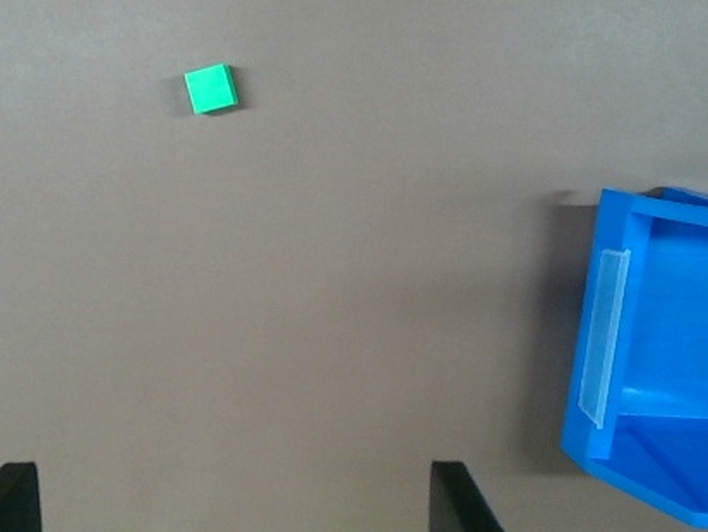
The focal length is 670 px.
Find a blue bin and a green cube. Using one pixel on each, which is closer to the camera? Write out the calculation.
Blue bin: at (693, 411), depth ≈ 62.6 cm
Green cube: at (210, 84), depth ≈ 55.4 cm
Compare the depths: 55.4 < 62.6
Answer: green cube
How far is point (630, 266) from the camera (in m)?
0.531
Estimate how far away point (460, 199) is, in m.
0.593
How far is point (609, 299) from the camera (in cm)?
54.7
